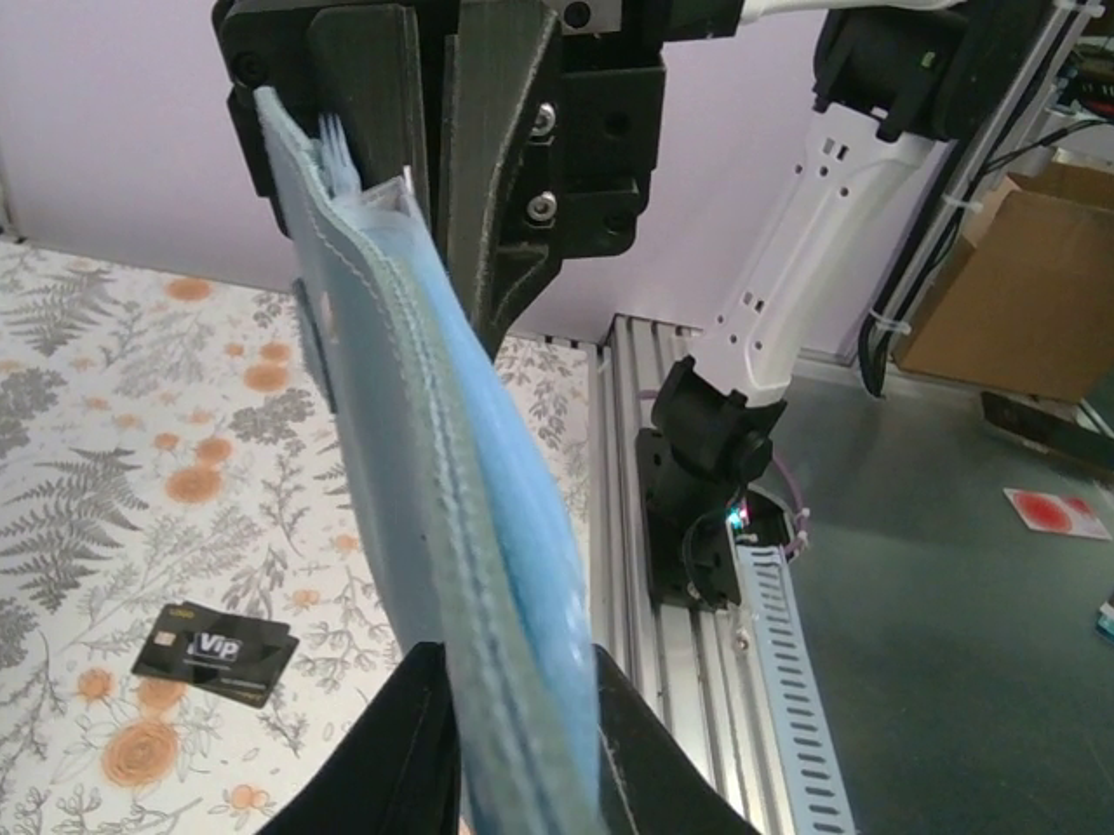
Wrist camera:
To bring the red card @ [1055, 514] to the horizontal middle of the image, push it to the left.
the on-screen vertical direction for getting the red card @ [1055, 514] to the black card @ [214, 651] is down
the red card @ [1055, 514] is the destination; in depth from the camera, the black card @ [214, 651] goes farther
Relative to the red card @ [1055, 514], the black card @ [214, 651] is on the left in the image.
